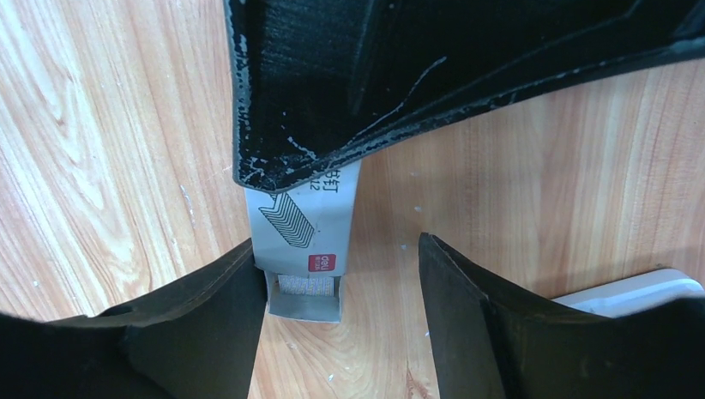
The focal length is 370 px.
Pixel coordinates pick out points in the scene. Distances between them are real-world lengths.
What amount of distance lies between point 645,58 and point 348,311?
0.144 meters

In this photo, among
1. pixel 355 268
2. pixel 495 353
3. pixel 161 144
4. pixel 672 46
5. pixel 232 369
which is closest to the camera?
pixel 672 46

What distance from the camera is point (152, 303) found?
7.8 cm

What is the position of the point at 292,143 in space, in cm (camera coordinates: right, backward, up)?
(-1.3, -7.8, 1.2)

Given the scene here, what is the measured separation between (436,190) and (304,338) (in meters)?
0.094

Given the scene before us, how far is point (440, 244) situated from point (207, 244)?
0.095m

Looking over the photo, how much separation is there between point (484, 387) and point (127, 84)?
14.4cm

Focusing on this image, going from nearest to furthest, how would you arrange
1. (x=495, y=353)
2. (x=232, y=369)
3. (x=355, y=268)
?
(x=495, y=353) → (x=232, y=369) → (x=355, y=268)

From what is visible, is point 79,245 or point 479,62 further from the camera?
point 79,245

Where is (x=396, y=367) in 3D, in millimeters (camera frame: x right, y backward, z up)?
(22, -183, -83)

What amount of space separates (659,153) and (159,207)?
0.196 meters

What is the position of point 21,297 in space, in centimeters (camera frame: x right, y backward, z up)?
(-15.1, -16.3, -4.5)

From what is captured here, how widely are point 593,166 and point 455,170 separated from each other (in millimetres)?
53

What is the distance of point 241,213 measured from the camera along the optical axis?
0.148 metres

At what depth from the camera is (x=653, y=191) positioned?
147mm

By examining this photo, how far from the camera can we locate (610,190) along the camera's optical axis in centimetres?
14.6

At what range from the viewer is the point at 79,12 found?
0.119 meters

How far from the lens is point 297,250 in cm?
11.2

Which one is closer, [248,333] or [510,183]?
[248,333]

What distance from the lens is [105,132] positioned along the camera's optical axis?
135 millimetres

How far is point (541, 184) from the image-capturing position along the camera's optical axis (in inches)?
5.72

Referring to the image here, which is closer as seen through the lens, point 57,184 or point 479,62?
point 479,62

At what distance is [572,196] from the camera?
0.147 meters
